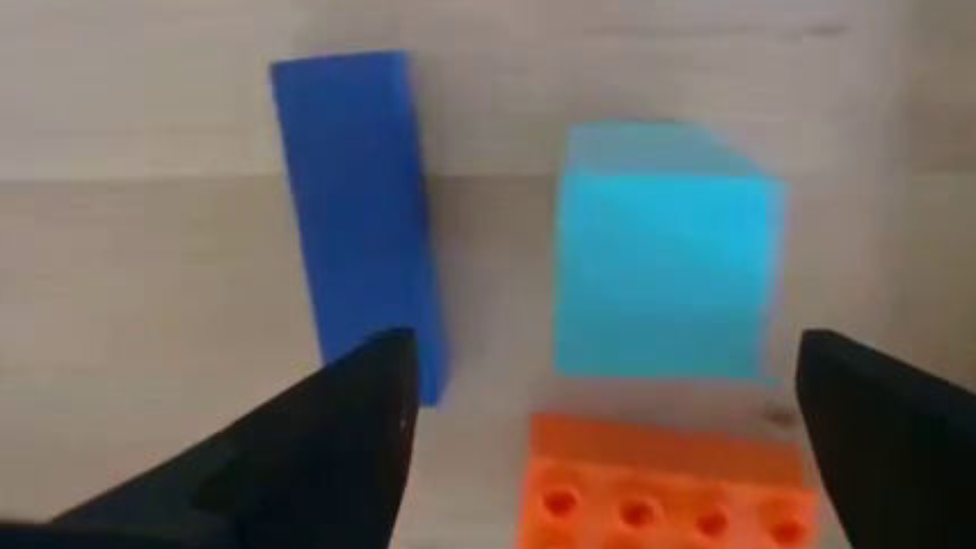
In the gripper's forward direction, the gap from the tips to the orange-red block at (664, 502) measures 1.0 inches.
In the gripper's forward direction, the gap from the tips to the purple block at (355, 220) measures 1.5 inches.
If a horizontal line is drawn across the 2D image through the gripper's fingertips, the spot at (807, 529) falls below it.
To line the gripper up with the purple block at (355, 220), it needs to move 1.8 inches to the left.
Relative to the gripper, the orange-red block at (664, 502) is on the right.
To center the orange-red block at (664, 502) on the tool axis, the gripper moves 0.6 inches to the right and 2.0 inches down.
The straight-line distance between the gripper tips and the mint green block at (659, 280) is 0.5 inches.
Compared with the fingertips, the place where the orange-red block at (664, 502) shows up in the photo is lower.
